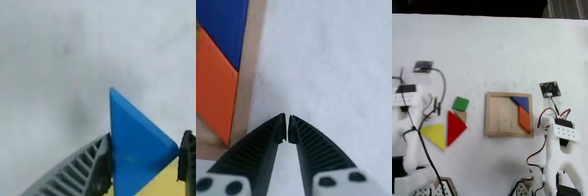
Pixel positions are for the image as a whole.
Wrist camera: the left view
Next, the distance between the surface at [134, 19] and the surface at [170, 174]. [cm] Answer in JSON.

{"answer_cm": 7.4}

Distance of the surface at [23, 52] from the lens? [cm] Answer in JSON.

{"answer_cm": 14.2}

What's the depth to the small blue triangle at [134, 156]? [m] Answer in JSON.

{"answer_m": 0.114}

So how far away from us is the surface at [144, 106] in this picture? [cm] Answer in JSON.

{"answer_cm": 14.4}

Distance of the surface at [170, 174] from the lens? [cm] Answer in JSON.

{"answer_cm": 15.2}

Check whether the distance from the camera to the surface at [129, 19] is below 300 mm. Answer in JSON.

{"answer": true}

